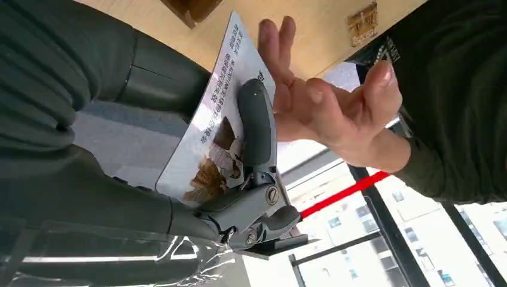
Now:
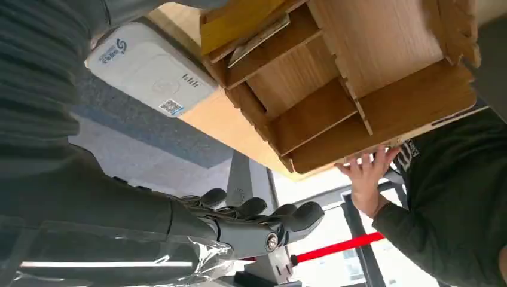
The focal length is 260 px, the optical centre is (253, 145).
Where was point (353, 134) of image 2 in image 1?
out of view
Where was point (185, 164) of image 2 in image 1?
[172, 141]
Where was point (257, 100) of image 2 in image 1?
out of view
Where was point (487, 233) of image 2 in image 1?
[495, 129]
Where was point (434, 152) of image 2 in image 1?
[424, 52]
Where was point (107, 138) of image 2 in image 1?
[82, 125]
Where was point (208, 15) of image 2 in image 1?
out of view
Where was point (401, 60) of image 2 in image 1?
out of view
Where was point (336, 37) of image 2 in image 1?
out of view
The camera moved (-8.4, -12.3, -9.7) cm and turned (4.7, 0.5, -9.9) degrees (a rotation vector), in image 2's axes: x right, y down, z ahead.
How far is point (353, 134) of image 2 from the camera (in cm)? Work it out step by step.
Match in image 1: out of view, so can't triangulate
Estimated depth: about 28.2 cm
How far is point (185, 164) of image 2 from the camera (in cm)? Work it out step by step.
Match in image 1: (172, 141)
Lens distortion: small
Corrected for the turn = (172, 141) rotated by (-4.7, -0.5, 9.9) degrees = (170, 148)
Parallax in y = 148 - 164 = -16 px
Pixels from centre = 148 - 145 = 3 px
Depth = (focal length * move down - pixels from centre * move ahead) / parallax = (260 * (-12.3) - 3 * (-9.7)) / (-16) = (-3198 - (-29.1)) / (-16) = -3168.9 / (-16) = 198.1 cm
